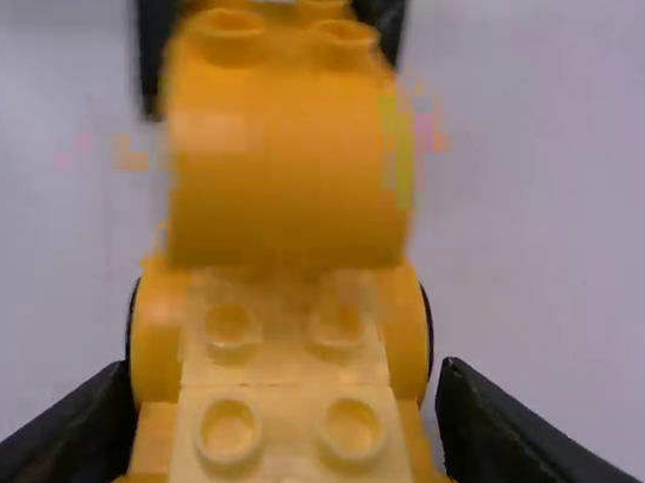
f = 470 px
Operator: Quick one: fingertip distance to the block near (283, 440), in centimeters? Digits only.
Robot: 3.2
